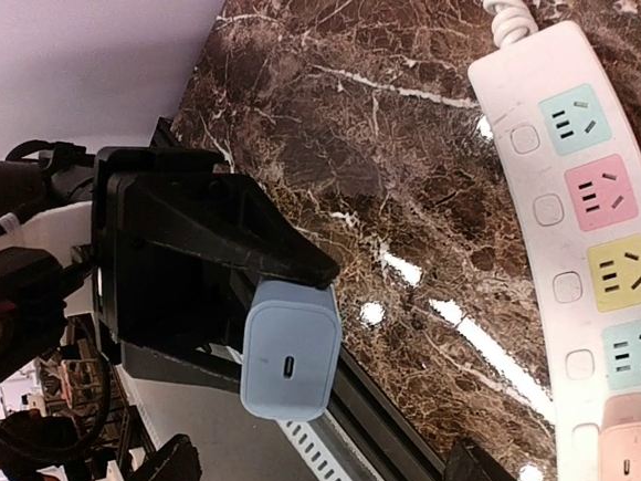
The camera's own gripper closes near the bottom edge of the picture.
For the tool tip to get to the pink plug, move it 12.8 cm right, 2.6 cm down and 0.9 cm forward.
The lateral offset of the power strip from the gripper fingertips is 13.5 cm right.
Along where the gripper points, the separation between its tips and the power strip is 9.6 cm.
